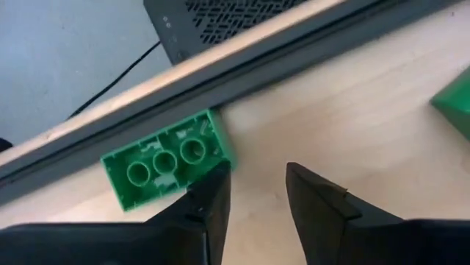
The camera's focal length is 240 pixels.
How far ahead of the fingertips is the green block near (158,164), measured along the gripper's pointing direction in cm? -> 1.1
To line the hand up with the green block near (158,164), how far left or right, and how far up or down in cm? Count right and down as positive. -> -4.9, 0.0
